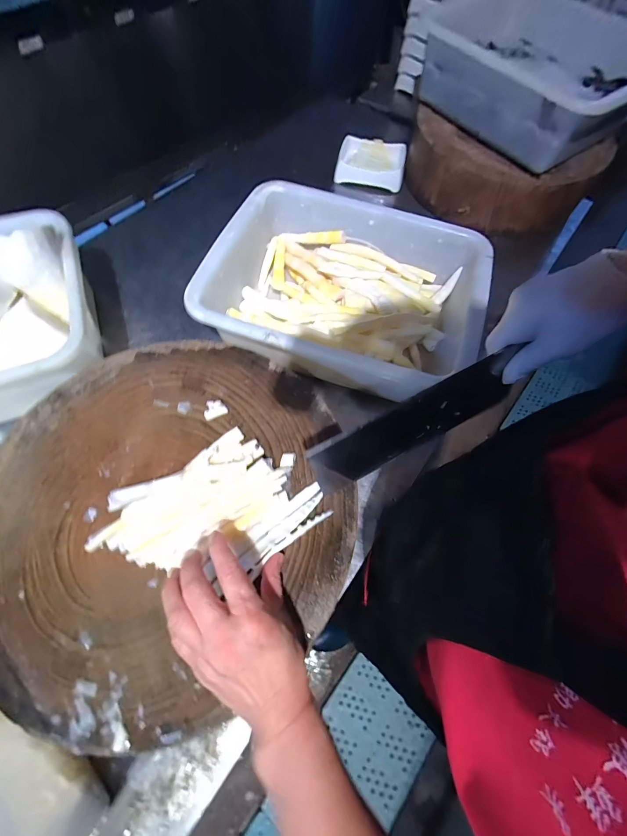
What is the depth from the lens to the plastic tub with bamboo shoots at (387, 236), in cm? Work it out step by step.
Edge pixels: (205, 255), (482, 340)
Actual size across the view: about 46.6 cm
Size in the image = sqrt((482 - 205)^2 + (340 - 255)^2) = 290 px
Focal length: about 320 px
Distance from the camera = focal length * actual size / size in the image = 320 * 46.6 / 290 = 51.4 cm
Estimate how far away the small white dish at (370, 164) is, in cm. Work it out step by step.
Edge pixels: (337, 158), (404, 169)
Actual size across the view: about 15.2 cm
Size in the image = sqrt((404 - 337)^2 + (169 - 158)^2) = 68 px
Distance from the camera = focal length * actual size / size in the image = 320 * 15.2 / 68 = 71.5 cm
